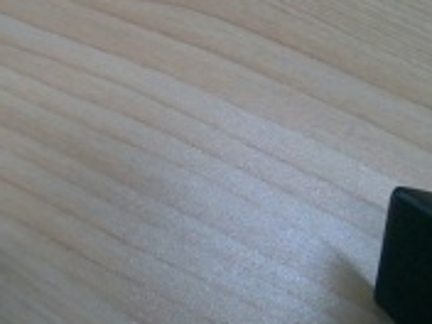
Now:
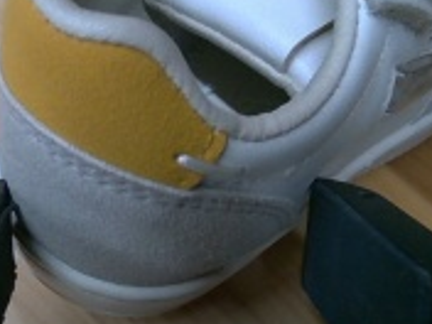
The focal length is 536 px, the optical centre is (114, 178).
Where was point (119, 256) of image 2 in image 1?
out of view
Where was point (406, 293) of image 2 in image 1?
on the gripper
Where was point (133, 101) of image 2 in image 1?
out of view
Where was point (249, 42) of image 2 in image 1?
out of view
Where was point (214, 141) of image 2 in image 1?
out of view
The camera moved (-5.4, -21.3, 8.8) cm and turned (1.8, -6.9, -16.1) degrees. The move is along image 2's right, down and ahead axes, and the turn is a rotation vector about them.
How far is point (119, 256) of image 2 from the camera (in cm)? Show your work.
Match in image 1: out of view, so can't triangulate
Estimated depth ≈ 8.7 cm
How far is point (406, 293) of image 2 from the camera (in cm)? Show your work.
Match in image 1: it moves with the camera, so can't triangulate
Estimated depth ≈ 6.9 cm
